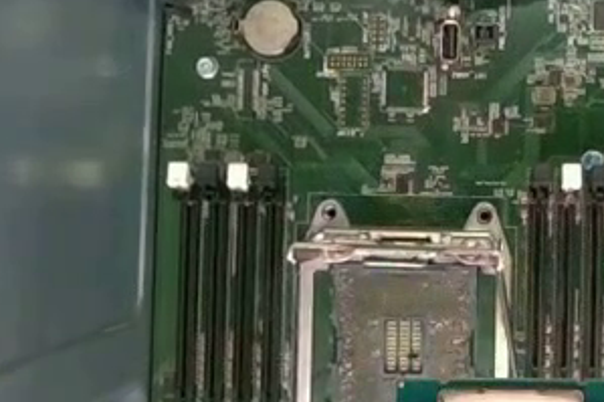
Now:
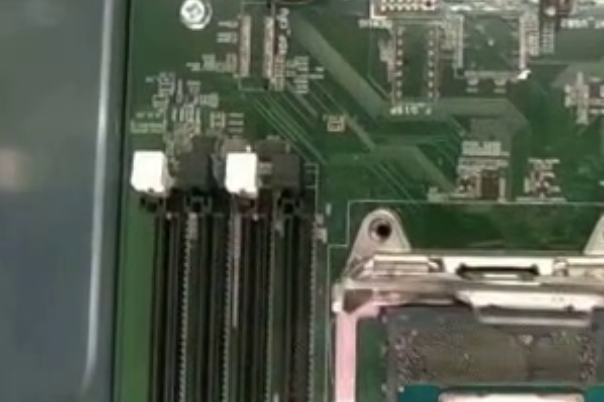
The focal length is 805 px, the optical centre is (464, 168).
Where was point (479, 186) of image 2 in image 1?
[395, 184]
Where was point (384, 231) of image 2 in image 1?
[332, 213]
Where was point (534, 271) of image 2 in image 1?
[428, 241]
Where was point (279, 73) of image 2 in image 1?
[263, 108]
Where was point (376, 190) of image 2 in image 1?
[327, 186]
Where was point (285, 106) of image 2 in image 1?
[267, 130]
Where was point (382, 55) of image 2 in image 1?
[332, 96]
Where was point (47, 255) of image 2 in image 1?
[116, 228]
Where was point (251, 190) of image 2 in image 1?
[244, 187]
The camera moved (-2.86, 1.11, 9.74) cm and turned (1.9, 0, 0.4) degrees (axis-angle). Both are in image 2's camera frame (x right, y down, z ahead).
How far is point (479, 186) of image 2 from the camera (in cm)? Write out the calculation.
Match in image 1: (395, 184)
Lens distortion: small
With the camera's turn undone = (395, 184) rotated by (-1.9, 0, -0.4) degrees = (395, 211)
Disparity in x = 395 − 479 = -84 px
Pixels from centre = 395 − 464 = -69 px
Depth = (focal length × move right − pixels from centre × move ahead) ÷ disparity = (805 × (-2.86) − (-69) × 9.74) ÷ (-84) = (-2302.3 − (-672.06)) ÷ (-84) = -1630.24 ÷ (-84) = 19.4 cm
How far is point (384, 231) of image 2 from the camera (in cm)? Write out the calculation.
Match in image 1: (332, 213)
Lens distortion: small
With the camera's turn undone = (332, 213) rotated by (-1.9, 0, -0.4) degrees = (332, 241)
Disparity in x = 332 − 384 = -52 px
Pixels from centre = 332 − 464 = -132 px
Depth = (focal length × move right − pixels from centre × move ahead) ÷ disparity = (805 × (-2.86) − (-132) × 9.74) ÷ (-52) = (-2302.3 − (-1285.68)) ÷ (-52) = -1016.62 ÷ (-52) = 19.6 cm
